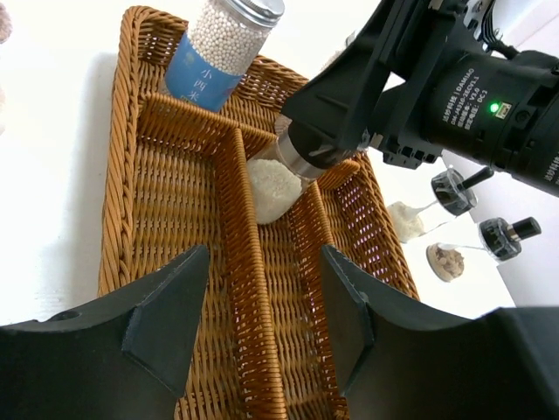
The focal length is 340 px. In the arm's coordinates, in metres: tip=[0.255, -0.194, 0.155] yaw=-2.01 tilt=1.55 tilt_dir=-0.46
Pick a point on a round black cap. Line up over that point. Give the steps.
Round black cap: pixel (527, 227)
Where the gripper would land: (153, 337)
Error right in the image: about 0.406 m
Error up in the image: about 0.174 m
Image right, in the arm's axes = (cos(yaw), sin(yaw)) = (cos(-2.01), sin(-2.01)) = (-0.425, -0.905)
Image up, in the arm's axes = (-sin(yaw), cos(yaw)) = (0.905, -0.425)
Move = error right * image right + error up * image up = 0.406 * (-0.425, -0.905) + 0.174 * (0.905, -0.425) = (-0.015, -0.441) m
New position = tip + move = (0.255, -0.194) + (-0.015, -0.441) = (0.240, -0.635) m
Distance to move = sqrt((-0.015)^2 + (-0.441)^2) = 0.441 m
Lined up to begin with (within 0.02 m)? 0.441 >= 0.02, so no
